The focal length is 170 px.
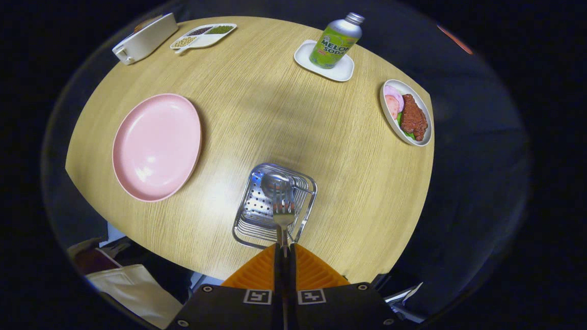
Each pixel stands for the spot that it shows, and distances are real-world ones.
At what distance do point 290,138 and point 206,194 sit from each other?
17.6cm

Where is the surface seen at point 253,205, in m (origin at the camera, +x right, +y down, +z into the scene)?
(-0.061, 0.071, 0.244)

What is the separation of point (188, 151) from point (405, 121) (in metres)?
0.444

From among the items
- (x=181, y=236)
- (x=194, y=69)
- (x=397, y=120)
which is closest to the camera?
(x=181, y=236)

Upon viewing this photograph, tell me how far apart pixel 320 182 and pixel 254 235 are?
153 mm

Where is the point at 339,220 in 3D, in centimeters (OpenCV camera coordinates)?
(8.5, 11.5, 28.2)

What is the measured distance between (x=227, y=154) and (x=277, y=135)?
0.091m

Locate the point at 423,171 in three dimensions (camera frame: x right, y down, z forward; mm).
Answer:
(349, 10, 347)

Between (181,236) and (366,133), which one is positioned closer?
(181,236)

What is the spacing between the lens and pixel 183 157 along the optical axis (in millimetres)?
230

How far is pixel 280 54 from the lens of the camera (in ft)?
0.958

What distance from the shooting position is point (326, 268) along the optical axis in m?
0.090

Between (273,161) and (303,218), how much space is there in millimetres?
120

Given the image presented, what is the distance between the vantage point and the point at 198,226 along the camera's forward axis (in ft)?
0.747

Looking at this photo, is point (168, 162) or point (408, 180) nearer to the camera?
point (168, 162)

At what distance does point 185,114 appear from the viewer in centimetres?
23.1

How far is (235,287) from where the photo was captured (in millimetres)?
65

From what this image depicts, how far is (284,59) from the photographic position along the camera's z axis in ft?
0.960

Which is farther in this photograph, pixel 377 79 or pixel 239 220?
pixel 377 79

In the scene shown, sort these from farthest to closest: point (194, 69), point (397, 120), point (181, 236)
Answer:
point (397, 120) → point (194, 69) → point (181, 236)

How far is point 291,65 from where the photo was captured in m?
0.294

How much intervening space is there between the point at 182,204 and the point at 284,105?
0.267m

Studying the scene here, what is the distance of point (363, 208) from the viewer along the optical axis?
0.969 feet
